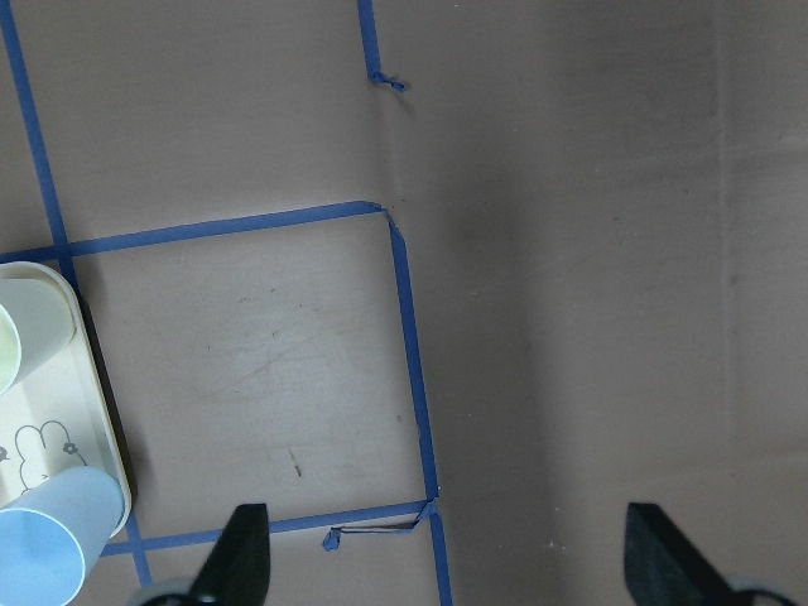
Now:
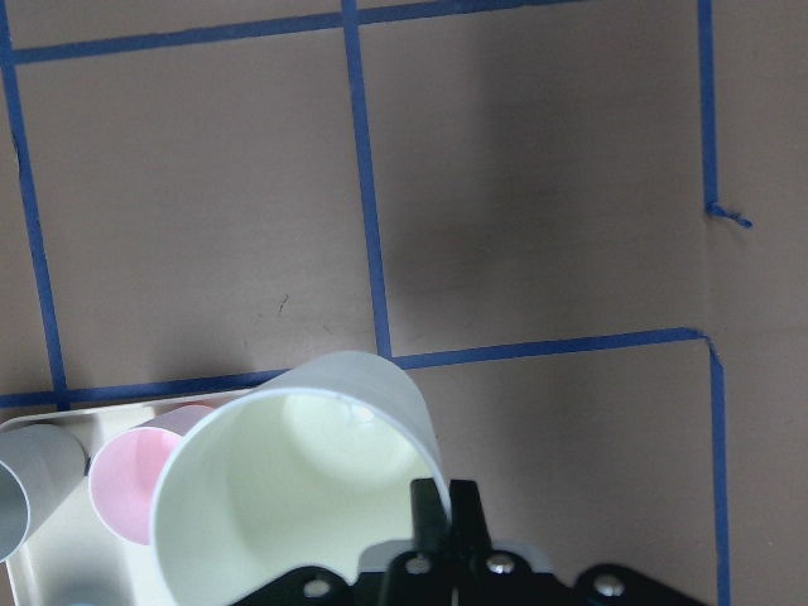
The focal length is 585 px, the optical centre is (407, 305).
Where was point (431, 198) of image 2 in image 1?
[85, 75]
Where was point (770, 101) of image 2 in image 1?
out of view
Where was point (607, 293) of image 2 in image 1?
[279, 168]
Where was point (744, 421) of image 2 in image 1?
[431, 293]
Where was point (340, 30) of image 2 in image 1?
out of view
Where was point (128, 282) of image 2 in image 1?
out of view
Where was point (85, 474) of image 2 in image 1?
out of view
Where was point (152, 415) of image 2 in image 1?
out of view
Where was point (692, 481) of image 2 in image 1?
[386, 356]
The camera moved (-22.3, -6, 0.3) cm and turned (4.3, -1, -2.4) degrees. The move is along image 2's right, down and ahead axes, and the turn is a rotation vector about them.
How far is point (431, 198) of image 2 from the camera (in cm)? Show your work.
Same point in image 1: (85, 75)
Lens distortion: small
Corrected for the turn = (85, 75) rotated by (-4.3, 1, 2.4) degrees = (115, 114)
Disparity in x = 115 − 431 = -316 px
Pixels from centre = 115 − 407 = -292 px
Depth = (focal length × move right − pixels from centre × move ahead) / disparity = (585 × (-22.3) − (-292) × 0.3) / (-316) = (-13045.5 − (-87.6)) / (-316) = -12957.9 / (-316) = 41.0 cm
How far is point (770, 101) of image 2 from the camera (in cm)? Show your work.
Same point in image 1: out of view, so can't triangulate
Estimated depth ≈ 40.2 cm
